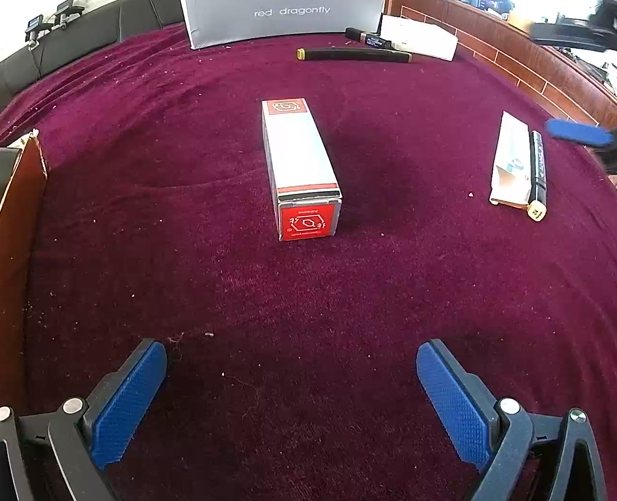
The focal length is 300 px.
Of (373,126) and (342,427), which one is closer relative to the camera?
(342,427)

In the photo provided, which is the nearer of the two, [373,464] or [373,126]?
[373,464]

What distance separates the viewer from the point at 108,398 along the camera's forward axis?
0.202 feet

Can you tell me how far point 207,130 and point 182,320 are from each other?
0.14 m

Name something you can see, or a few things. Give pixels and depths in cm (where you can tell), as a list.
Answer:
- open brown-walled box (8, 271)
- purple cloth (239, 271): 12.6 cm
- white toothpaste-style box (509, 160): 16.2 cm
- long black marker (353, 55): 27.7 cm

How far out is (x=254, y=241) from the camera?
0.14m

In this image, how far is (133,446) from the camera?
0.08 meters

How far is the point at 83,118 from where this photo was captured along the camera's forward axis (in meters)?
0.21

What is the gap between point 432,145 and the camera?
190mm

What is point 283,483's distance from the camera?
7.9 cm

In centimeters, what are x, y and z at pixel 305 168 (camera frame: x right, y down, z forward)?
(-0.1, -3.6, 12.4)

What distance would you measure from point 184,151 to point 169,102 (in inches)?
3.40

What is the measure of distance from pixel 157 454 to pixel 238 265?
0.09 meters

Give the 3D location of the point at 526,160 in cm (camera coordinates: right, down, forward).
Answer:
(16.2, -6.7, 16.6)

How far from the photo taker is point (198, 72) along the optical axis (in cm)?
25.5

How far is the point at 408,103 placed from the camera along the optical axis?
22.7 centimetres

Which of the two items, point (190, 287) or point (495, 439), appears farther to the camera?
point (190, 287)

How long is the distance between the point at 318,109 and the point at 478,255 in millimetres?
154
